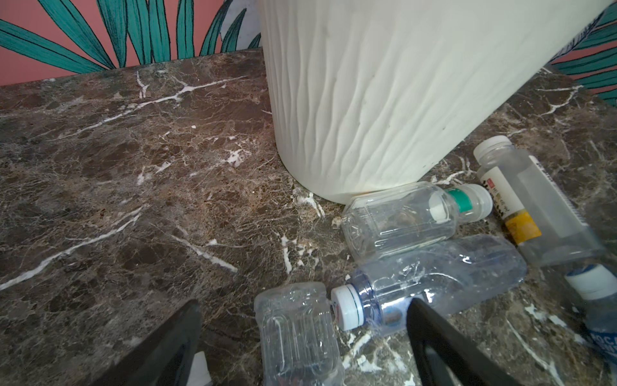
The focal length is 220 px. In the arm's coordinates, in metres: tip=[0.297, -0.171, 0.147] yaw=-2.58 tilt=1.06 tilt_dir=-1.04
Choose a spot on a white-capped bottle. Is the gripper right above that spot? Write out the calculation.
White-capped bottle: at (395, 220)
Where the gripper would land: (292, 323)
Error right in the image ≈ 0.095 m
Error up in the image ≈ 0.078 m
Image right, in the arm's axes = (cos(yaw), sin(yaw)) = (cos(-2.58), sin(-2.58)) = (-0.846, -0.533)
Image up, in the arm's axes = (-sin(yaw), cos(yaw)) = (0.533, -0.846)
Move = error right · image right + error up · image up = 0.095 · (-0.846, -0.533) + 0.078 · (0.533, -0.846) = (-0.039, -0.117) m
Target = tip + move = (0.297, -0.171) + (-0.039, -0.117) = (0.258, -0.288) m
Length of the move = √((-0.039)² + (-0.117)²) = 0.123 m
Lined up (within 0.02 m)? 0.123 ≥ 0.02, so no
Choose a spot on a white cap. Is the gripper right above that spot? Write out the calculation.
White cap: at (344, 295)
Where the gripper would land: (292, 323)
Error right in the image ≈ 0.044 m
Error up in the image ≈ 0.021 m
Image right, in the arm's axes = (cos(yaw), sin(yaw)) = (cos(-2.58), sin(-2.58)) = (-0.846, -0.533)
Image up, in the arm's axes = (-sin(yaw), cos(yaw)) = (0.533, -0.846)
Move = error right · image right + error up · image up = 0.044 · (-0.846, -0.533) + 0.021 · (0.533, -0.846) = (-0.026, -0.041) m
Target = tip + move = (0.297, -0.171) + (-0.026, -0.041) = (0.271, -0.212) m
Length of the move = √((-0.026)² + (-0.041)²) = 0.049 m
Lined up (within 0.02 m)? 0.049 ≥ 0.02, so no
